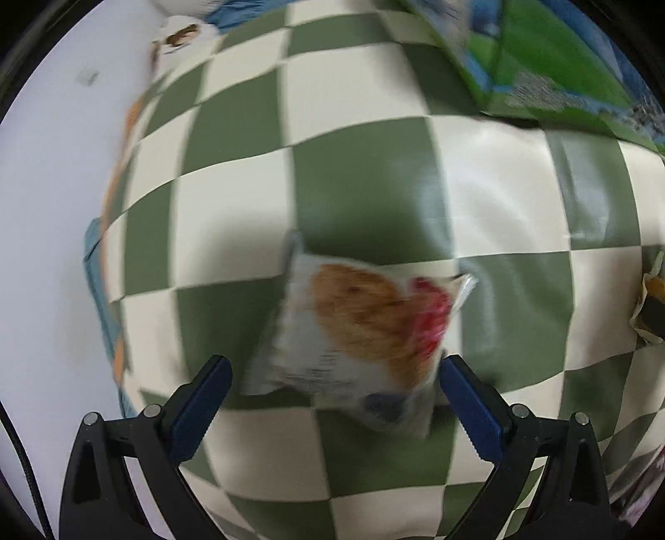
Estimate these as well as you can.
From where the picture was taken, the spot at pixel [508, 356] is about 0.10 m away.
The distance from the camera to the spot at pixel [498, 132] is 0.10 m.
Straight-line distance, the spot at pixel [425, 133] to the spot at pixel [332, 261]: 0.08 m.
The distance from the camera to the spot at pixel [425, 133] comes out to 0.11 m.
